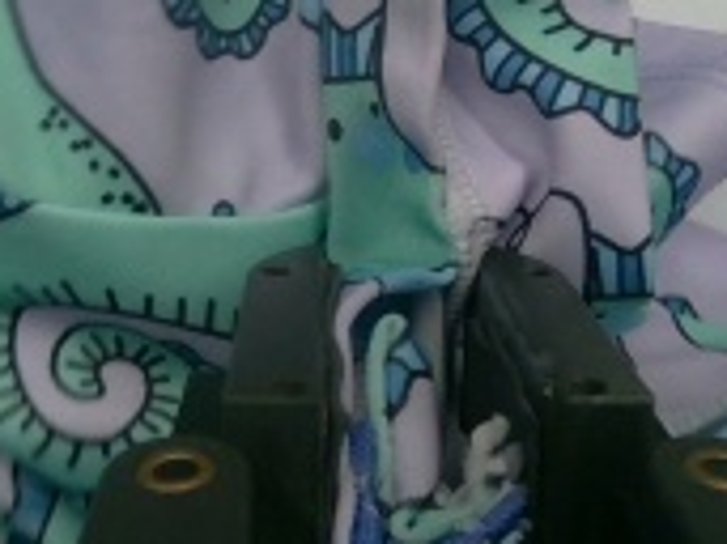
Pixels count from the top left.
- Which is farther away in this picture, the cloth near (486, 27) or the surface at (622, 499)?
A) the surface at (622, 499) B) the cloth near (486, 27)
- B
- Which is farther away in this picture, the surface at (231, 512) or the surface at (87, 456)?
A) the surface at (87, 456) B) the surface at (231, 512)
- A
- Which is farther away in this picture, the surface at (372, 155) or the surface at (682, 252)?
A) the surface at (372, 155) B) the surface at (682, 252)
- B
